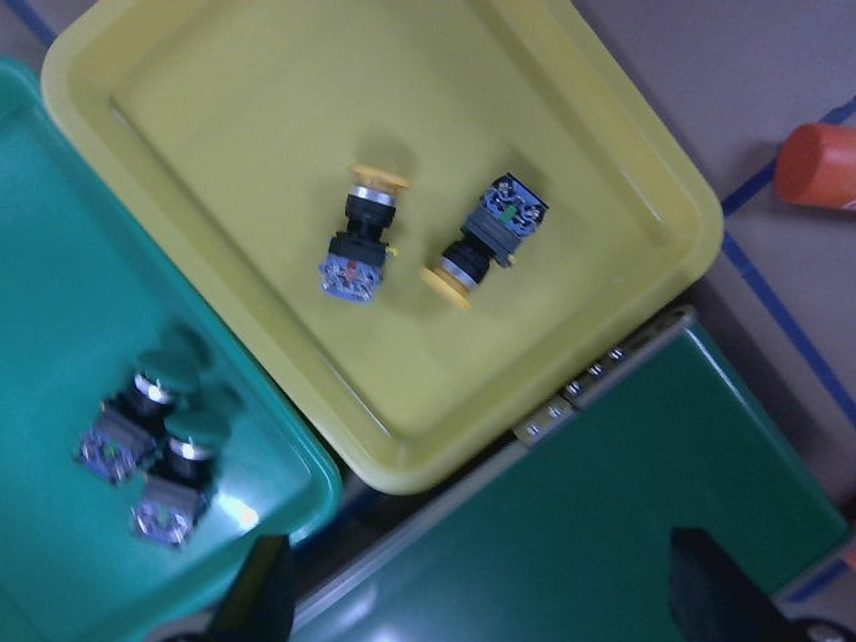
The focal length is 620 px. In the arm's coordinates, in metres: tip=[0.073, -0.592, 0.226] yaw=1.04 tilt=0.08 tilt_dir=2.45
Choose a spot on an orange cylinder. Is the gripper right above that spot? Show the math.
Orange cylinder: pixel (816, 163)
Going straight down, the gripper lands at: (448, 406)
Offset right in the image ≈ 0.206 m
Offset up in the image ≈ 0.138 m
Image right, in the arm's axes = (cos(yaw), sin(yaw)) = (cos(1.04), sin(1.04)) = (0.506, 0.862)
Image up, in the arm's axes = (-sin(yaw), cos(yaw)) = (-0.862, 0.506)
Move = offset right · image right + offset up · image up = 0.206 · (0.506, 0.862) + 0.138 · (-0.862, 0.506) = (-0.015, 0.247) m
Goal = tip + move = (0.073, -0.592) + (-0.015, 0.247) = (0.058, -0.345) m
Distance to move = √((-0.015)² + 0.247²) = 0.247 m
Lined up (within 0.02 m)? 0.247 ≥ 0.02, so no
